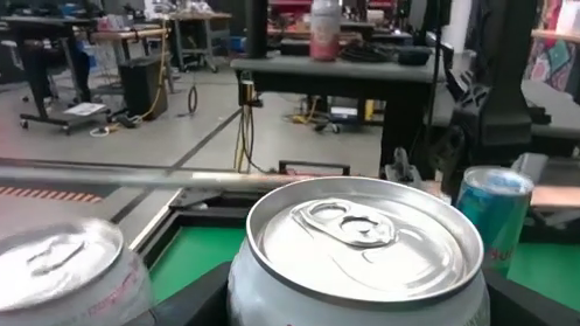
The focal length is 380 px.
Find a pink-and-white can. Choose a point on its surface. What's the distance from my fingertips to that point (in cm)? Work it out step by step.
Where the fingertips would meet: at (352, 279), depth ≈ 11.0 cm
Pink-and-white can: at (358, 313), depth ≈ 6.8 cm
Ahead = object depth - fingertip depth = 6.8 - 11.0 = -4.2 cm
Right of the fingertips ≈ -0.3 cm
Down from the fingertips ≈ -0.1 cm
Straight-line distance = sqrt(ahead^2 + right^2 + down^2) = sqrt((-4.2)^2 + (-0.3)^2 + (-0.1)^2) = 4.2 cm
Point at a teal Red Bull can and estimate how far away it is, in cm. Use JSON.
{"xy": [494, 199], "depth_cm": 28.1}
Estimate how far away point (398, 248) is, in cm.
8.3
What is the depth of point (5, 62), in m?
4.089
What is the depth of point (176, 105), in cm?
413.0
